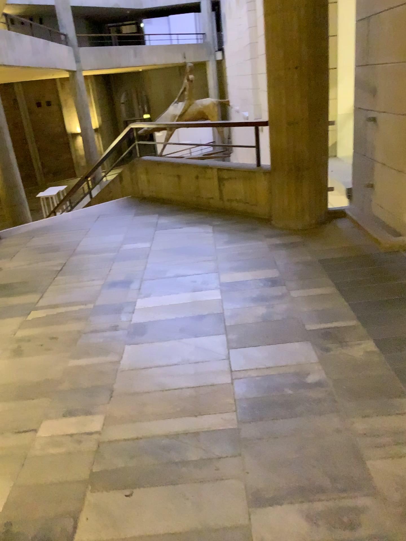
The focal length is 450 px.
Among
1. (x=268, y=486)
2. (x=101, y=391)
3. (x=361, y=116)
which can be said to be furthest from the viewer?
(x=361, y=116)

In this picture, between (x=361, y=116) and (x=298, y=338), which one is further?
(x=361, y=116)

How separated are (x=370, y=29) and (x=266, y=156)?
1368mm

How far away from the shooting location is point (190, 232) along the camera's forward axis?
4430mm

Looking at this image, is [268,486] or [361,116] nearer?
[268,486]

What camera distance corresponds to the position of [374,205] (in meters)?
4.10

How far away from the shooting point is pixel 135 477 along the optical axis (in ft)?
5.68

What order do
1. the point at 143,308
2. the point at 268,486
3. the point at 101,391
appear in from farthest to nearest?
the point at 143,308 → the point at 101,391 → the point at 268,486

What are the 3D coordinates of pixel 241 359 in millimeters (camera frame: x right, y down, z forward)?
(205, 499, 2369)

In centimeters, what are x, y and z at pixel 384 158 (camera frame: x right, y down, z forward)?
(156, -90, 383)

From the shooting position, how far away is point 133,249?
4.16m

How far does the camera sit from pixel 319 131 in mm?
3879

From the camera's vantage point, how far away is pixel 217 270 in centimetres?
348

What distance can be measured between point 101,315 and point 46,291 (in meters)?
0.73

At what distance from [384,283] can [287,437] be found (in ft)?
5.01

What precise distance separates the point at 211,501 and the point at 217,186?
12.2ft

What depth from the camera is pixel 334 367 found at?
2.20 m

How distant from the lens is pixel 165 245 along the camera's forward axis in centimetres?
416

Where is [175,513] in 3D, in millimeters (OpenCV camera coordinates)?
(-93, 868, 1569)

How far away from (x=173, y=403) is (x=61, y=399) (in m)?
0.57

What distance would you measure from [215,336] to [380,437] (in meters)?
1.08

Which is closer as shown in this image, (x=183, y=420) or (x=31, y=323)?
(x=183, y=420)

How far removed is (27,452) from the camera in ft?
6.27
